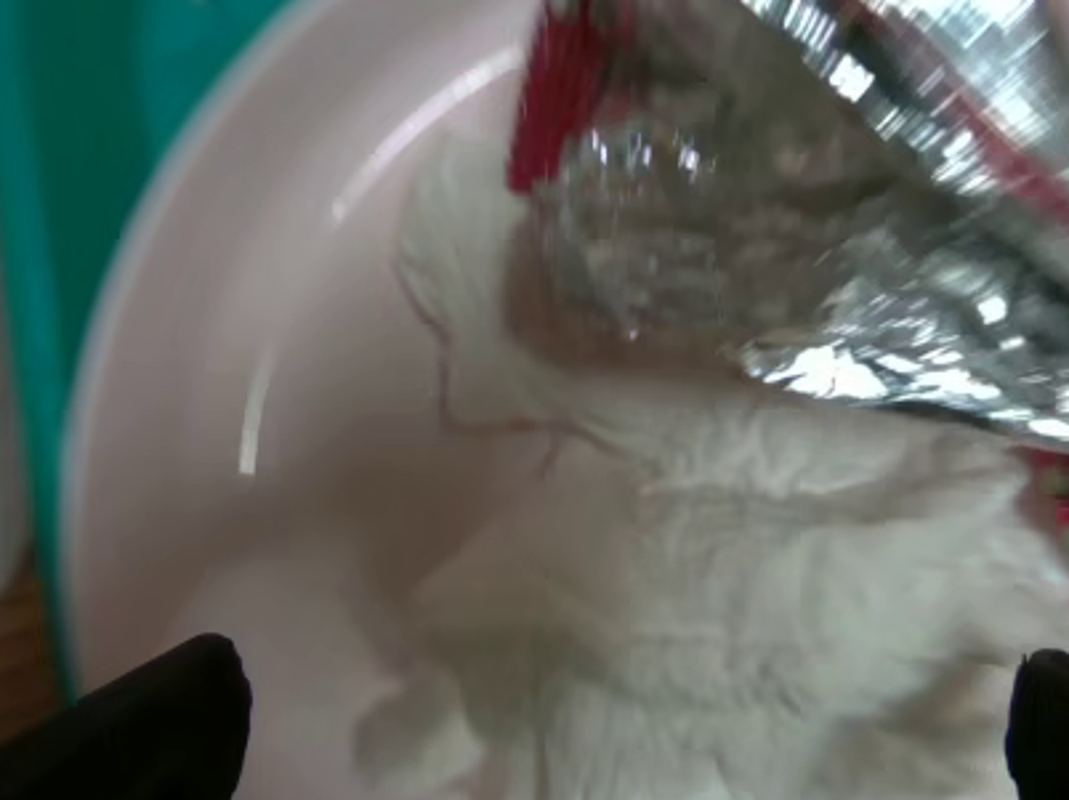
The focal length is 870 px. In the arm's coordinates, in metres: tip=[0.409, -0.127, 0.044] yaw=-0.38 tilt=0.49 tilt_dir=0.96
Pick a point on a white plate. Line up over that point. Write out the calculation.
White plate: pixel (277, 487)
Spot straight below the gripper: (598, 605)
Gap right in the image ~ -0.046 m
Gap up in the image ~ 0.019 m
Image right, in the arm's axes = (cos(yaw), sin(yaw)) = (cos(-0.38), sin(-0.38)) = (0.929, -0.371)
Image up, in the arm's axes = (-sin(yaw), cos(yaw)) = (0.371, 0.929)
Move = gap right * image right + gap up * image up = -0.046 * (0.929, -0.371) + 0.019 * (0.371, 0.929) = (-0.036, 0.035) m
Goal = tip + move = (0.409, -0.127) + (-0.036, 0.035) = (0.373, -0.092) m
Length of the move = sqrt((-0.036)**2 + 0.035**2) = 0.050 m
Lined up already (within 0.02 m)? 0.050 >= 0.02, so no
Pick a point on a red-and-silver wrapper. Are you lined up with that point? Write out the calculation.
Red-and-silver wrapper: pixel (905, 272)
Spot straight below the gripper: (598, 605)
Gap right in the image ~ 0.031 m
Gap up in the image ~ 0.047 m
Image right, in the arm's axes = (cos(yaw), sin(yaw)) = (cos(-0.38), sin(-0.38)) = (0.929, -0.371)
Image up, in the arm's axes = (-sin(yaw), cos(yaw)) = (0.371, 0.929)
Move = gap right * image right + gap up * image up = 0.031 * (0.929, -0.371) + 0.047 * (0.371, 0.929) = (0.046, 0.032) m
Goal = tip + move = (0.409, -0.127) + (0.046, 0.032) = (0.455, -0.095) m
Length of the move = sqrt(0.046**2 + 0.032**2) = 0.056 m
Lined up (within 0.02 m)? 0.056 >= 0.02, so no
